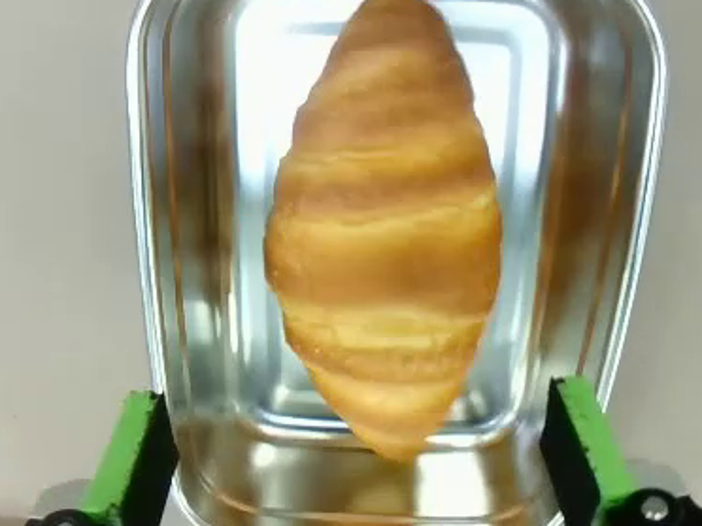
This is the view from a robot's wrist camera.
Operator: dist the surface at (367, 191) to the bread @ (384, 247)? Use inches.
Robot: 0.6 inches
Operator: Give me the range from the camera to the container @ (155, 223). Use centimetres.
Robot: 16.6 centimetres
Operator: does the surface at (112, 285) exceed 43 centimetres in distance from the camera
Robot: no
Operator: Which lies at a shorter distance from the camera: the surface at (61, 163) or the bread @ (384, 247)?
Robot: the bread @ (384, 247)
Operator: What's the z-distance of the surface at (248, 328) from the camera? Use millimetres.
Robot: 239 millimetres
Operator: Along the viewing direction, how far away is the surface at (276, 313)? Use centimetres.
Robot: 23.7 centimetres
